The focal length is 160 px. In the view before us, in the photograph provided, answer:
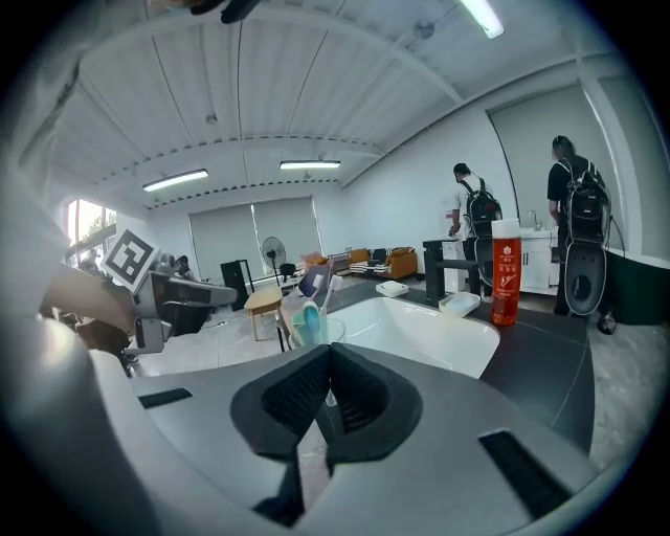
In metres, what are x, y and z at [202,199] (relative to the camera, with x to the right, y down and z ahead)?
(-3.327, -1.693, 3.224)

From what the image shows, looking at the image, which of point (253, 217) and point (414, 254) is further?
point (253, 217)

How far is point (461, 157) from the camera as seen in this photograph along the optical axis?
174.1 centimetres

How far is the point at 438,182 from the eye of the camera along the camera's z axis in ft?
7.27

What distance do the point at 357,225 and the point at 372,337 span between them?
4.30 meters

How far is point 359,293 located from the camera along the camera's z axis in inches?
25.79

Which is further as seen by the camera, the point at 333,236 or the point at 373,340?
the point at 333,236

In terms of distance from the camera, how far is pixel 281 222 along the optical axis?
416.2cm

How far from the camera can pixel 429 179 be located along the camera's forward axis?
2.33m

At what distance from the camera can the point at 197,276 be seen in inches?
132.15

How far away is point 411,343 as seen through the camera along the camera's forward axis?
421 mm

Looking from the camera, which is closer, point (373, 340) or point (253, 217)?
point (373, 340)

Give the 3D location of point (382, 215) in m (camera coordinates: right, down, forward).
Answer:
(1.197, -1.188, 3.561)

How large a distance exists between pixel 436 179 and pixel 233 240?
4.64m

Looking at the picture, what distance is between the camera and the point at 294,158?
2.90m

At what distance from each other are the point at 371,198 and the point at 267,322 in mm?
3579

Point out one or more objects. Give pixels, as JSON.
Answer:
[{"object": "mint toothbrush", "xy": [334, 283]}]

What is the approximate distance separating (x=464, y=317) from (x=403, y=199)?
3229 millimetres
